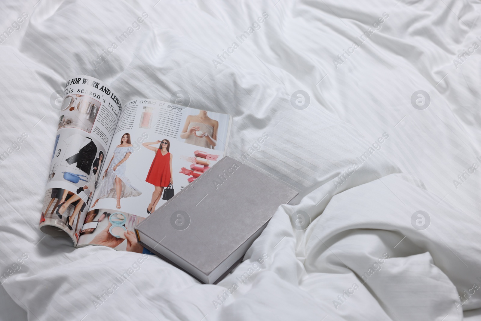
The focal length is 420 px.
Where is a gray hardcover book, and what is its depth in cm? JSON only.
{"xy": [213, 219], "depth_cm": 60.9}
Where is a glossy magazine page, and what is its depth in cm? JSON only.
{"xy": [78, 153], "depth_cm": 65.2}
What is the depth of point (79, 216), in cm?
61.3
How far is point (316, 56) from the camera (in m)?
0.867
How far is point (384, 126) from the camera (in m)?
0.758
